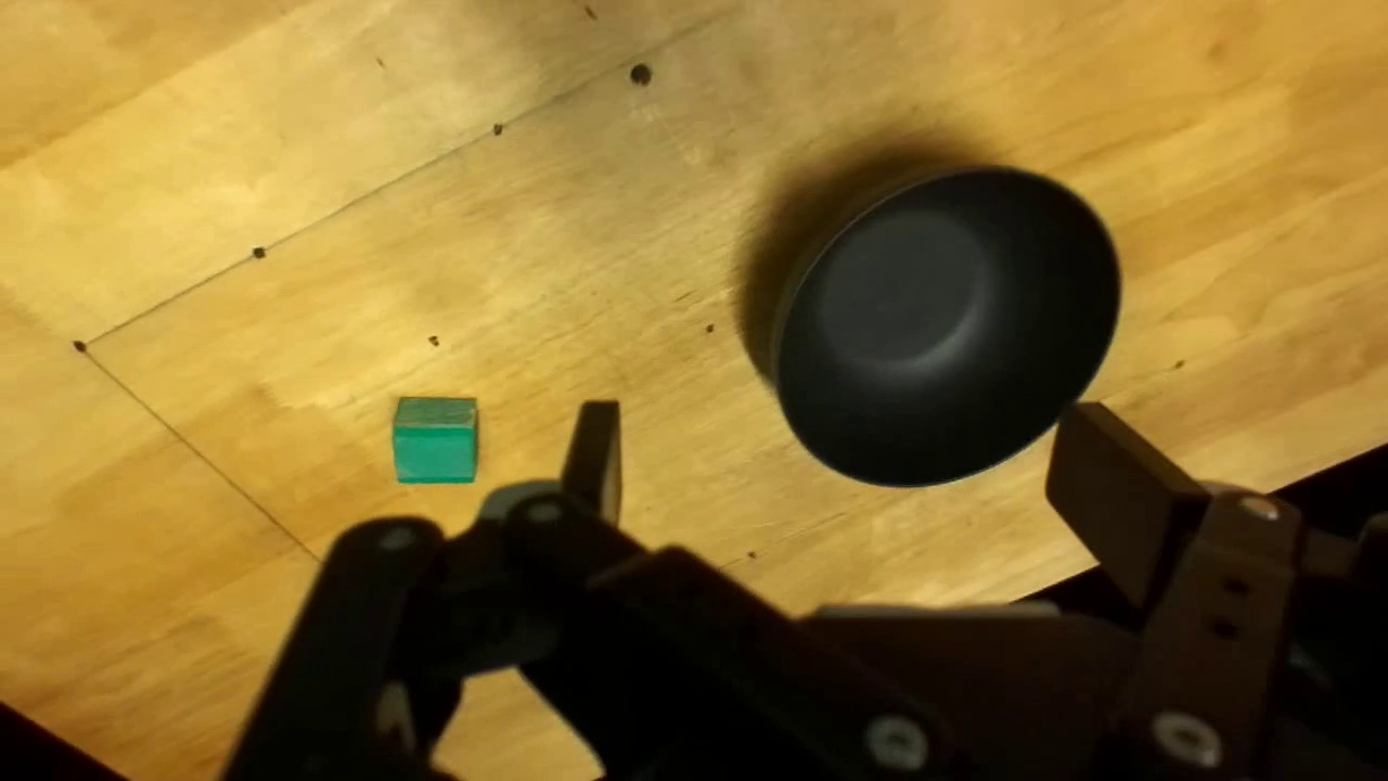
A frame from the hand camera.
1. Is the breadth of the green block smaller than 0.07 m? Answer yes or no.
yes
